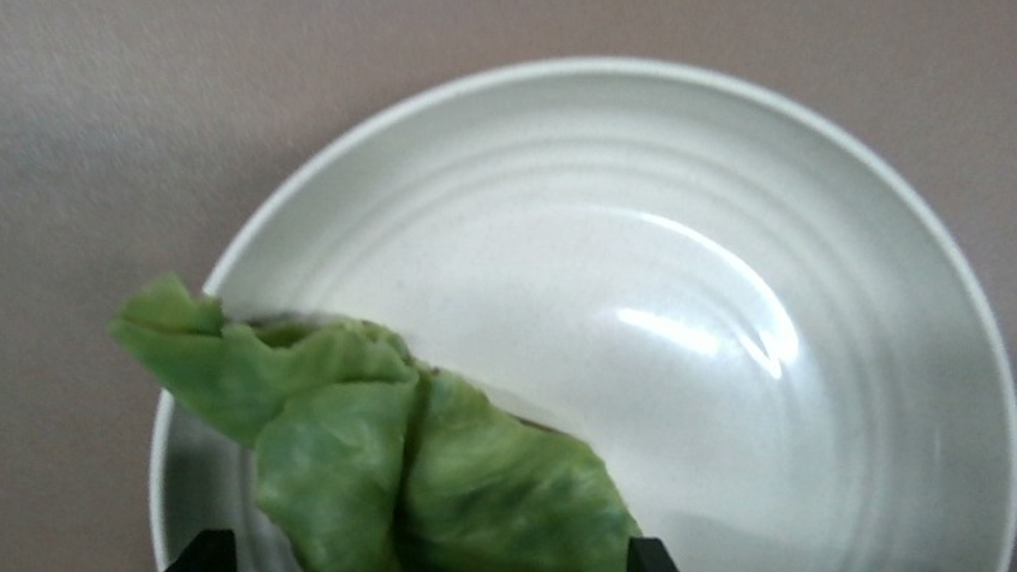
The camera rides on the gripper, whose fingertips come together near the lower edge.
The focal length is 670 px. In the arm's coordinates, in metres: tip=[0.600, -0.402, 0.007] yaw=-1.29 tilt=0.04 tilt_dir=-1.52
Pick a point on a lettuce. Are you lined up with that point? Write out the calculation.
Lettuce: at (418, 531)
Spot straight below the gripper: (432, 568)
Offset right in the picture ~ -0.002 m
Offset up in the picture ~ 0.013 m
Picture right, in the arm's axes = (cos(yaw), sin(yaw)) = (cos(-1.29), sin(-1.29)) = (0.277, -0.961)
Picture up, in the arm's axes = (-sin(yaw), cos(yaw)) = (0.961, 0.277)
Move = offset right * picture right + offset up * picture up = -0.002 * (0.277, -0.961) + 0.013 * (0.961, 0.277) = (0.012, 0.006) m
New position = tip + move = (0.600, -0.402) + (0.012, 0.006) = (0.612, -0.396) m
Distance to move = sqrt(0.012**2 + 0.006**2) = 0.013 m
Lined up (within 0.02 m)? 0.013 < 0.02, so yes
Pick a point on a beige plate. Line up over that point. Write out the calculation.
Beige plate: at (778, 242)
Spot straight below the gripper: (432, 568)
Offset right in the picture ~ 0.085 m
Offset up in the picture ~ 0.078 m
Picture right, in the arm's axes = (cos(yaw), sin(yaw)) = (cos(-1.29), sin(-1.29)) = (0.277, -0.961)
Picture up, in the arm's axes = (-sin(yaw), cos(yaw)) = (0.961, 0.277)
Move = offset right * picture right + offset up * picture up = 0.085 * (0.277, -0.961) + 0.078 * (0.961, 0.277) = (0.099, -0.060) m
New position = tip + move = (0.600, -0.402) + (0.099, -0.060) = (0.699, -0.462) m
Distance to move = sqrt(0.099**2 + (-0.060)**2) = 0.116 m
Already lined up (within 0.02 m)? 0.116 >= 0.02, so no
